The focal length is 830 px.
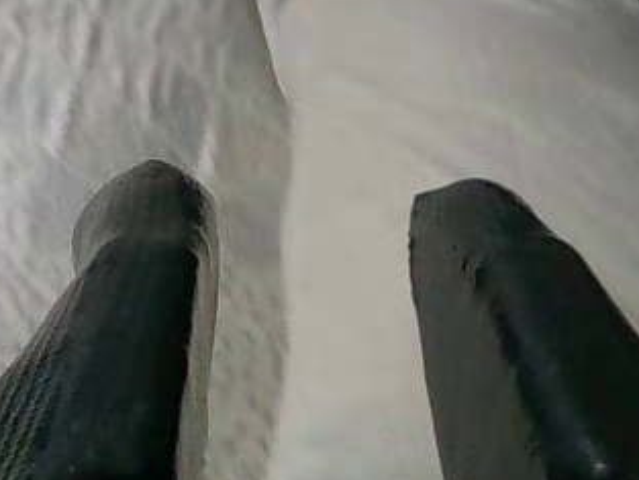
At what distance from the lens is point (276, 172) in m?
0.714

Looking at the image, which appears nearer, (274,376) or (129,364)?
(129,364)

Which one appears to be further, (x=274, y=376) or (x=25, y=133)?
(x=25, y=133)

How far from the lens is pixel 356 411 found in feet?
1.366

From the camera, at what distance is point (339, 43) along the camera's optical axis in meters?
0.657

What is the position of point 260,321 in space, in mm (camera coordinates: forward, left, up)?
(590, 42, -56)

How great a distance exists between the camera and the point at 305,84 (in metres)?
0.650

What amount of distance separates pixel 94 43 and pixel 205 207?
78.0cm

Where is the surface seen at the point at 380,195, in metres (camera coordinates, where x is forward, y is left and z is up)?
(0.498, -0.035, 0.027)

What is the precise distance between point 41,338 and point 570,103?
515mm

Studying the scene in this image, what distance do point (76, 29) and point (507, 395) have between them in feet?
2.735

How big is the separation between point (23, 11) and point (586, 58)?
1.854 feet

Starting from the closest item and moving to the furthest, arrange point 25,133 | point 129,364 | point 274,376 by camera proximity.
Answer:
point 129,364 → point 274,376 → point 25,133

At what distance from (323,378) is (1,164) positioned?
36.9 centimetres

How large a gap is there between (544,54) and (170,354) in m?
0.570

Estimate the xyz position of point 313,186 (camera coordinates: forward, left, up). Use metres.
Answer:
(0.543, 0.005, 0.035)

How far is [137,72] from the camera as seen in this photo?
791 millimetres

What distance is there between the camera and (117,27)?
84.5 centimetres

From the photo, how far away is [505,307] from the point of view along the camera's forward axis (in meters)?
0.076

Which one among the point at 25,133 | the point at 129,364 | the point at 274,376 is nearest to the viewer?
the point at 129,364

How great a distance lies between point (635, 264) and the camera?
1.460ft

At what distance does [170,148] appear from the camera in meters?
0.715
